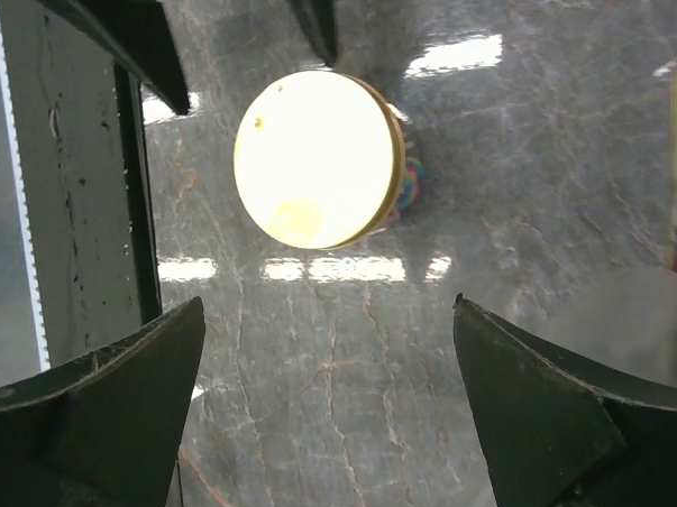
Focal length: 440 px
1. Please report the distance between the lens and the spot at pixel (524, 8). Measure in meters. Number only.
0.220
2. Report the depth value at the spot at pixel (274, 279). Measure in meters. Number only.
0.296
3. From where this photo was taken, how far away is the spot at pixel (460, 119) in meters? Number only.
0.239
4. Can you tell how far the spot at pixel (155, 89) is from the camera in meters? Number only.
0.225
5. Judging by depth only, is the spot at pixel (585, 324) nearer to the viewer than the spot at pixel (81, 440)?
No.
